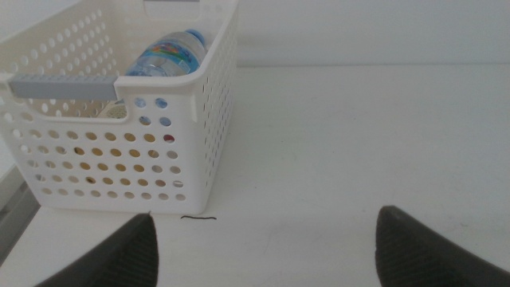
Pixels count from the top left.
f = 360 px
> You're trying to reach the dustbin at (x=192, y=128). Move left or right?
left
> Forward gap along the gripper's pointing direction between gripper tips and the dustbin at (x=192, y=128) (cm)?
15 centimeters
